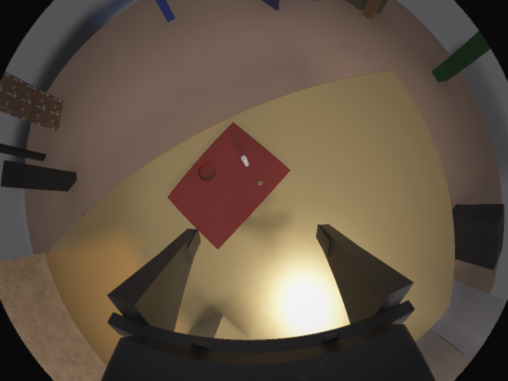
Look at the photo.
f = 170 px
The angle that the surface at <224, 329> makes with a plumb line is 0°.
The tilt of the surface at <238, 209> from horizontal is 0°.
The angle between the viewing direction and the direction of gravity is 4°.
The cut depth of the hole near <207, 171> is 0.5 cm.
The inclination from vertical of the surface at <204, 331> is 0°.
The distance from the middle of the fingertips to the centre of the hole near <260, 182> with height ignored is 3.9 cm.
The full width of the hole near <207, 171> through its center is 2.2 cm.
